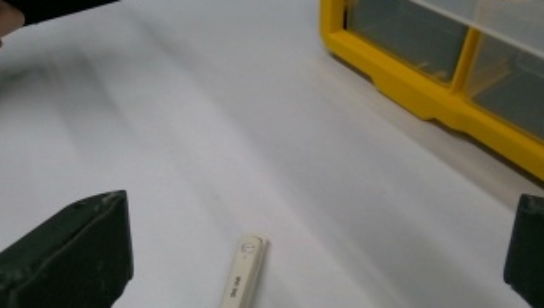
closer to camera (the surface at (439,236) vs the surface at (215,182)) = surface at (439,236)
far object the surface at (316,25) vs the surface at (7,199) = surface at (316,25)
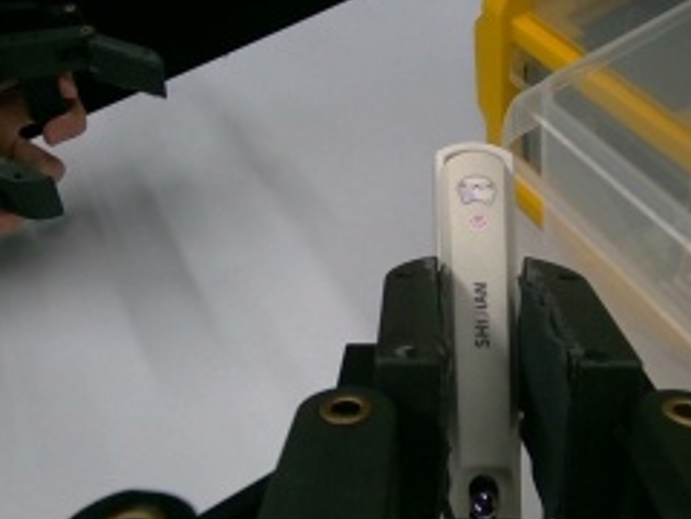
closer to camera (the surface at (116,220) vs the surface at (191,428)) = surface at (191,428)
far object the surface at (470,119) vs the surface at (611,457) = surface at (470,119)
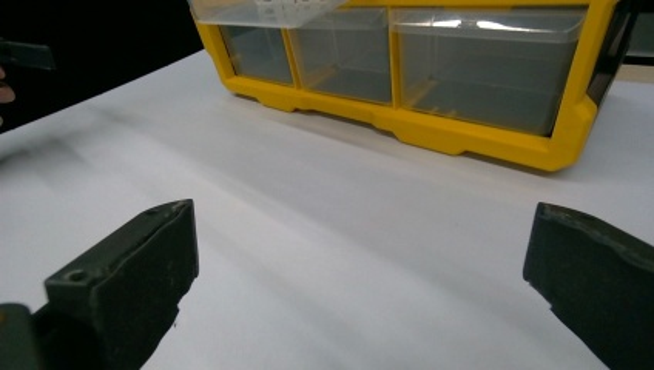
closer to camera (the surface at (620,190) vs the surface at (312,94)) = surface at (620,190)
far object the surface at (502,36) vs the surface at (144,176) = surface at (144,176)
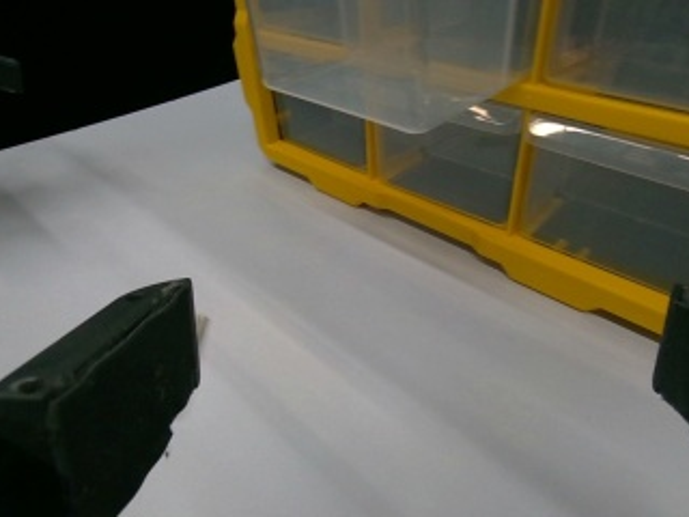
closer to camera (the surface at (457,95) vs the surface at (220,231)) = surface at (457,95)
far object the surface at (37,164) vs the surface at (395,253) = surface at (37,164)
